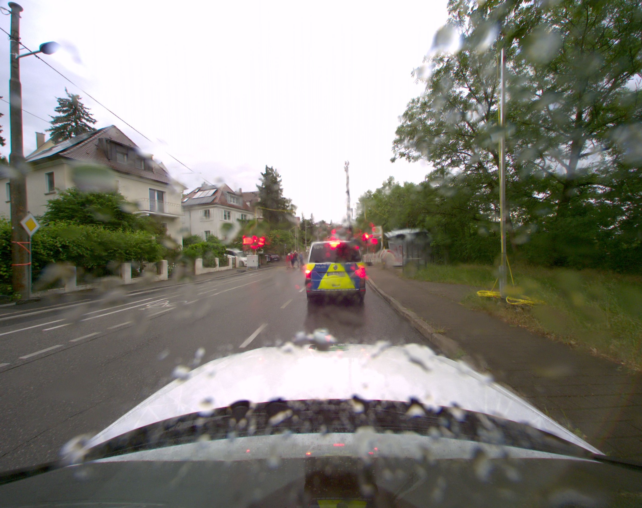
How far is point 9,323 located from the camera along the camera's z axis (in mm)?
5508

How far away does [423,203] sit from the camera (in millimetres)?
14292

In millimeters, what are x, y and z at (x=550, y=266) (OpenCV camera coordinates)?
(10526, 623, 11249)

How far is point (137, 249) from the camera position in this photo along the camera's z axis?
12.1 metres

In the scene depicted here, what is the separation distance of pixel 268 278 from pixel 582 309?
13.4 m

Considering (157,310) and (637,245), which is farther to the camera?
(637,245)

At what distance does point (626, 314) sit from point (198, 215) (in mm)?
39838

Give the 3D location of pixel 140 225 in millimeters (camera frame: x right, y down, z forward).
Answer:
(-12163, -1730, 15778)

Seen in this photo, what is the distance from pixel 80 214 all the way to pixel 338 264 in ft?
50.5

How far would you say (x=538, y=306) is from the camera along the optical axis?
163 inches

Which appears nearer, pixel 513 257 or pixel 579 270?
pixel 579 270

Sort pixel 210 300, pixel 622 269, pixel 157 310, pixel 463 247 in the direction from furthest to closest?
1. pixel 463 247
2. pixel 622 269
3. pixel 210 300
4. pixel 157 310

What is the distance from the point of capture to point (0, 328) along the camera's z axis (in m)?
5.17

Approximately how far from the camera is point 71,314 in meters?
6.23

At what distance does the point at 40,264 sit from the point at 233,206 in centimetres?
3046

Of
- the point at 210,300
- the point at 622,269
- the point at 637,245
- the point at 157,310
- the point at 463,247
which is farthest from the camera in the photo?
the point at 463,247

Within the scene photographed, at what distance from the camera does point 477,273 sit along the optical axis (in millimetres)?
11047

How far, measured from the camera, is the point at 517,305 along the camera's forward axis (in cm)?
441

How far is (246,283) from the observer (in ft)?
40.3

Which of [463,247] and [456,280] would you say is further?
[463,247]

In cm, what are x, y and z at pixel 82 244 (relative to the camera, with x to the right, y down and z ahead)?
(-980, -32, 969)

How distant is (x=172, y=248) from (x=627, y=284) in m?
27.0

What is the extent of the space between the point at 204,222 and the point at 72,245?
2725cm
